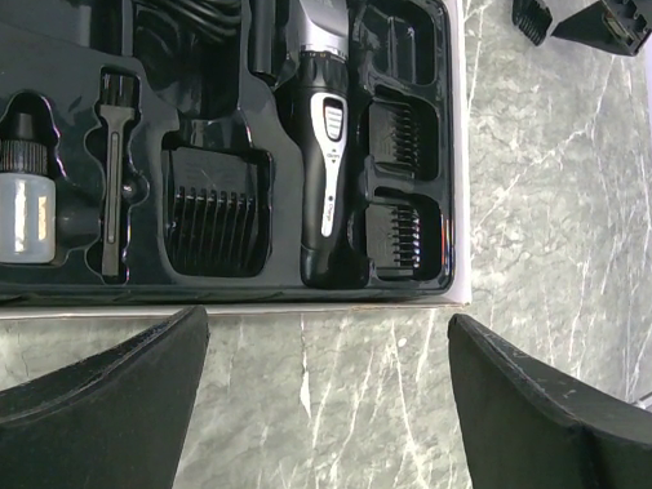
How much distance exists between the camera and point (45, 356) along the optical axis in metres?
0.228

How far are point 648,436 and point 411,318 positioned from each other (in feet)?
1.014

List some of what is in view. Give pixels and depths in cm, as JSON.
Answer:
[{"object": "little brush", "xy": [112, 169], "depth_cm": 20.1}, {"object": "small bottle", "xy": [20, 205], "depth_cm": 18.0}, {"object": "black-and-silver hair clipper", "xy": [323, 143], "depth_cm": 26.9}]

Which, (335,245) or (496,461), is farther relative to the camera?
(335,245)

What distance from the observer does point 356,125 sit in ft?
0.944

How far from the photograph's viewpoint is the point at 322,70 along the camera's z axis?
0.892 ft

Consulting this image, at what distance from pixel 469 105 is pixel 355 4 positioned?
16.7 cm

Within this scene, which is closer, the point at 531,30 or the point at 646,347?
the point at 531,30

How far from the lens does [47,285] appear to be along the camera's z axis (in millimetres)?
183

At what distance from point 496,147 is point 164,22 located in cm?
30.9

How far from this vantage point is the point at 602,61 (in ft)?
1.967

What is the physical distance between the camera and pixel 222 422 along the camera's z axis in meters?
0.275

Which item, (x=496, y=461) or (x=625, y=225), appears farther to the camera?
(x=625, y=225)

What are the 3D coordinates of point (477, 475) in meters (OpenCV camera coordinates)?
(0.035, 0.054, 0.115)

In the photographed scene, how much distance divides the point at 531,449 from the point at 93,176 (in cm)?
17.9

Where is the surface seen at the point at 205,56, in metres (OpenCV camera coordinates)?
(-0.059, -0.093, 0.255)

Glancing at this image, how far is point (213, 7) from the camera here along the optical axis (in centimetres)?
23.5

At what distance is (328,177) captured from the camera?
26.9 cm
